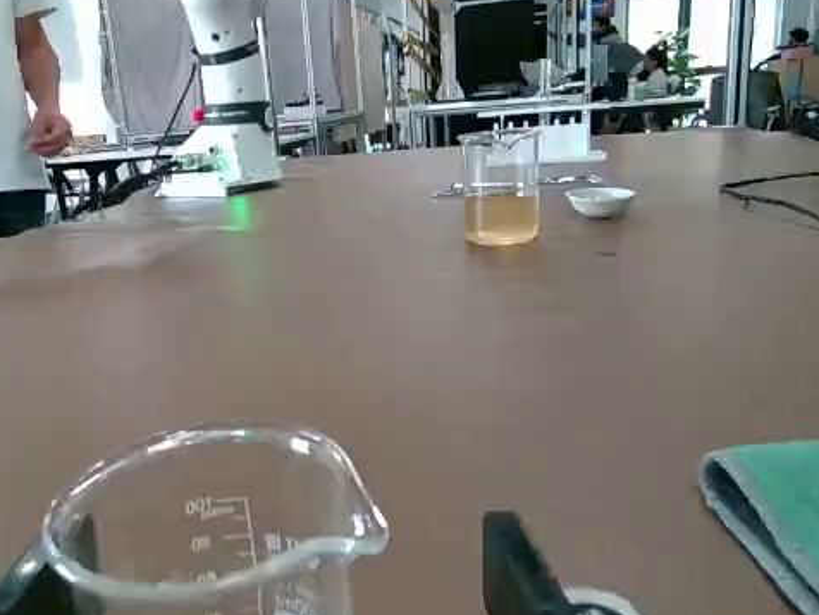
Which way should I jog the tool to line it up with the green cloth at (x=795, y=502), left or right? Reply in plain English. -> It's right for the green cloth.
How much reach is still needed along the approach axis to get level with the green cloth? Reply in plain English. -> Looks like 4.5 centimeters.
